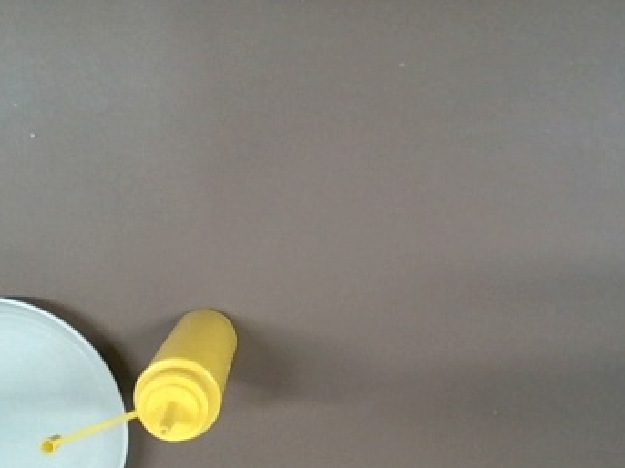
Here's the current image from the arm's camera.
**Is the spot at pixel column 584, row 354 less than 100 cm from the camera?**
yes

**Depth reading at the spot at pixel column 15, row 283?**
Roughly 51.3 cm.

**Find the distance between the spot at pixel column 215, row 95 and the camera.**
50.2 cm from the camera.

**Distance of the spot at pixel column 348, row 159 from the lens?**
I'd say 50.6 cm.

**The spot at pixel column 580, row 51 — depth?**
Roughly 50.2 cm.

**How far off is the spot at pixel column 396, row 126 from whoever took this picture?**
50.5 cm.

